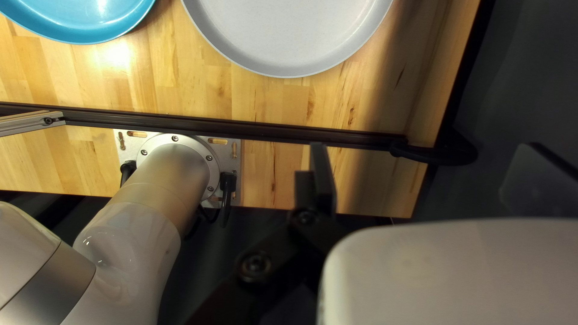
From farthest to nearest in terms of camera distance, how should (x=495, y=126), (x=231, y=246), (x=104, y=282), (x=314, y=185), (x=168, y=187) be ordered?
(x=231, y=246)
(x=495, y=126)
(x=168, y=187)
(x=104, y=282)
(x=314, y=185)

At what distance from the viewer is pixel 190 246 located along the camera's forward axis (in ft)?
2.055

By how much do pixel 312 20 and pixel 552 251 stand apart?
1.228 feet

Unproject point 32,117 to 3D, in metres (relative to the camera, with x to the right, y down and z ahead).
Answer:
(-0.331, -0.056, 0.418)

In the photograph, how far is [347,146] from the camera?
457 mm

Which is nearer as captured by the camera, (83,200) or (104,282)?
(104,282)

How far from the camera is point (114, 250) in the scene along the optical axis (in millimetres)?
305

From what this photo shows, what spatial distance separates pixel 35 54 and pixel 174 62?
0.605 ft

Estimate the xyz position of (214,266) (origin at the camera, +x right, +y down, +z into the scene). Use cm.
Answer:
(-13.4, 19.6, 59.5)

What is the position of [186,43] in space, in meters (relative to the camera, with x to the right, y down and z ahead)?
(-0.128, -0.150, 0.409)

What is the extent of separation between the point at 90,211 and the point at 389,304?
0.799 m

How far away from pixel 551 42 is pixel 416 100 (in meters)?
0.151

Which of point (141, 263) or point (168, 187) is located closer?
point (141, 263)

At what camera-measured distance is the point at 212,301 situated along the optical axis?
0.087m

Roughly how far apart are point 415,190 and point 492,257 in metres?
0.461

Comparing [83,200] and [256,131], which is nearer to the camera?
[256,131]

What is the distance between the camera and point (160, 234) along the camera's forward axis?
0.326m

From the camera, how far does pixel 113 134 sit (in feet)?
1.553

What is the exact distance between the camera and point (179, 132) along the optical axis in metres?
0.463

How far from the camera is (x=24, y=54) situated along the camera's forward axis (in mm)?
422

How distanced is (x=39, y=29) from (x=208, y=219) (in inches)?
13.29

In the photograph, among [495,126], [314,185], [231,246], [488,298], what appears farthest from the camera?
[231,246]

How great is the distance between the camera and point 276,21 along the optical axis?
0.392 m
